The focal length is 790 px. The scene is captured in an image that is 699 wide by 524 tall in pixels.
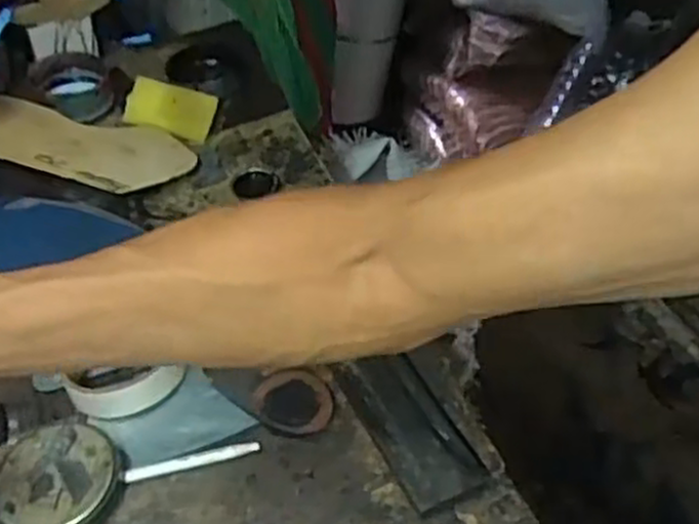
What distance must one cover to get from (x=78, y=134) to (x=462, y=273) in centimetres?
54.2

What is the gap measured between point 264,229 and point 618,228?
0.16 m

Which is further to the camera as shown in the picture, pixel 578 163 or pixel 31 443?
pixel 31 443

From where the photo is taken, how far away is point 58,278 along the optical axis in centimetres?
37.7

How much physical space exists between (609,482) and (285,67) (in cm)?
108.2

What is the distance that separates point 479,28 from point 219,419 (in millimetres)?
1444

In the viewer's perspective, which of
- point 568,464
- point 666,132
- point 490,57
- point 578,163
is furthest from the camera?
point 490,57

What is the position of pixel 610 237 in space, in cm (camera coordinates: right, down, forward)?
(8.8, -0.8, 26.3)

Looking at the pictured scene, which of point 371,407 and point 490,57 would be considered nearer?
point 371,407

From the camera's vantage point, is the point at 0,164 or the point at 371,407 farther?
the point at 0,164

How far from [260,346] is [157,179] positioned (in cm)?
39.7

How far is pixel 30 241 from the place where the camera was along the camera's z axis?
659 millimetres

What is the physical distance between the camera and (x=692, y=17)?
5.270ft

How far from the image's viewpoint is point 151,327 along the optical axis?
0.38 m

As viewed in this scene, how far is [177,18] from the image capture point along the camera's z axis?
0.99 m

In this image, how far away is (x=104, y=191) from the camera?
709 mm

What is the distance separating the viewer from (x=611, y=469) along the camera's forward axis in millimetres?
1503

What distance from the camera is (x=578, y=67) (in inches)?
61.00

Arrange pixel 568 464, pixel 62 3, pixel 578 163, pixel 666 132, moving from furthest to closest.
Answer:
pixel 568 464
pixel 62 3
pixel 578 163
pixel 666 132

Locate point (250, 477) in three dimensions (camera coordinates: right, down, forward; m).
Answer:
(-0.065, 0.143, 0.531)

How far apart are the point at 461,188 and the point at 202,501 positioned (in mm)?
322

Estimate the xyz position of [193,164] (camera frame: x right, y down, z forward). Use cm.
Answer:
(-14.9, -9.3, 75.6)

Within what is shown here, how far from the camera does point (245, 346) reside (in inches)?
14.86
